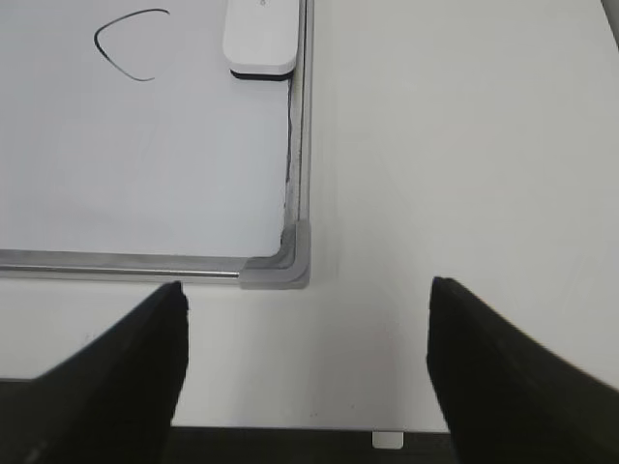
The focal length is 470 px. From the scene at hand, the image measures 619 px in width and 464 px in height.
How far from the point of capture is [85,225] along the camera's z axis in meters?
0.34

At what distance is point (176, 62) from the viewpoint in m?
0.41

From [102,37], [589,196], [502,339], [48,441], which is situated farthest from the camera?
[102,37]

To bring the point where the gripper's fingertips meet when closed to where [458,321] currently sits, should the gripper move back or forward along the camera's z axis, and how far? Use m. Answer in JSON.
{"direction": "back", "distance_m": 0.021}

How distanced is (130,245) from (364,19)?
0.29 m

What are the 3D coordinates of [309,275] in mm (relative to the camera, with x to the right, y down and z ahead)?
(-1, 43, 338)

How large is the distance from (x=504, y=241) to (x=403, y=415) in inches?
5.78

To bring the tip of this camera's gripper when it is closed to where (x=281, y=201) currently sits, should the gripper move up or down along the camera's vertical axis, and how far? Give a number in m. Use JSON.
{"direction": "up", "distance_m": 0.035}

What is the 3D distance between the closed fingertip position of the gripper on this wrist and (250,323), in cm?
21.2

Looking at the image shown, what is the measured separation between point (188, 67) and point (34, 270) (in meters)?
0.20

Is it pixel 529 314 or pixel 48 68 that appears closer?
pixel 529 314

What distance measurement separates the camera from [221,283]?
0.33 m

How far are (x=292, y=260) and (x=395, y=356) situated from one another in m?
0.09

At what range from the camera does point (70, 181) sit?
35.8cm

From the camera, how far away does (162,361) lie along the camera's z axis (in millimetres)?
99

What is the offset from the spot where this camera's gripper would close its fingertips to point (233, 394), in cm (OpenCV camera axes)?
(-4.8, 8.9, 18.2)

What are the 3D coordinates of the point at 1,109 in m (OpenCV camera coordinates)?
(-0.250, -0.084, 0.385)

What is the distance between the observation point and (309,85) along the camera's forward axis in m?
0.41

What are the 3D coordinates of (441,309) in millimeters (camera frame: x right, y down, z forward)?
(30, 22, 111)

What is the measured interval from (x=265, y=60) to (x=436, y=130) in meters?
0.15

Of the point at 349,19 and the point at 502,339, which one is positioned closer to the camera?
the point at 502,339

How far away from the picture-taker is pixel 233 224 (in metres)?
0.35

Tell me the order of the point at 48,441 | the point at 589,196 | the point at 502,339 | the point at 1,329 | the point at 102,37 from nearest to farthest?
the point at 48,441 → the point at 502,339 → the point at 1,329 → the point at 589,196 → the point at 102,37

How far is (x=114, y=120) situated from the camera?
383mm

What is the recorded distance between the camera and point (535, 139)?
395 millimetres

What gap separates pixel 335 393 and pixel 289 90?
24.1 centimetres

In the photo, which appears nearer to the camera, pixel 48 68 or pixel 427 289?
pixel 427 289
